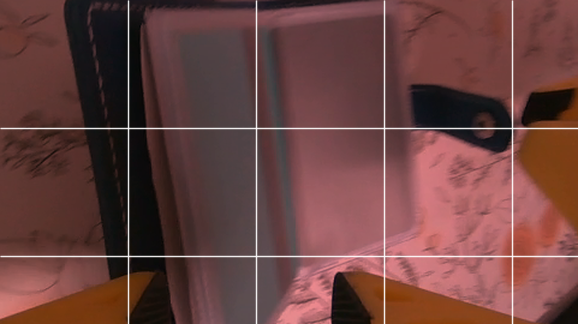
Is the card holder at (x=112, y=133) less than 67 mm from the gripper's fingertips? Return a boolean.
true

